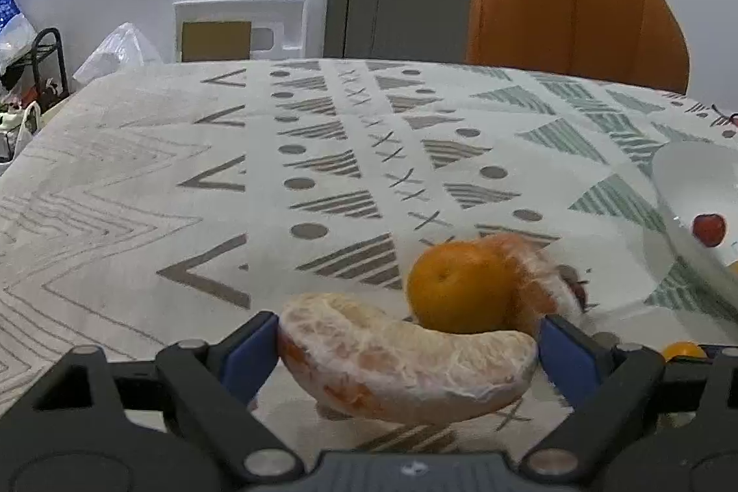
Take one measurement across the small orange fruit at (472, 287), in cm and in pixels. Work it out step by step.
Physical size ≈ 4.3 cm
Edge pixels: (406, 287), (514, 287)
Size in the image = 514 − 406 = 108 px
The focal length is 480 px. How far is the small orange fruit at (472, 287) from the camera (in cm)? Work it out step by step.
Distance from the camera = focal length × physical size / size in the image = 480 × 4.3 / 108 = 19.1 cm
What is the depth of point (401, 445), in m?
0.155
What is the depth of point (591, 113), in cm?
42.4
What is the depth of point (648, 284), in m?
0.240
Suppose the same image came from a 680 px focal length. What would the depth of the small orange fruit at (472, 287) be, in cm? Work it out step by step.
Distance from the camera = focal length × physical size / size in the image = 680 × 4.3 / 108 = 27.1 cm
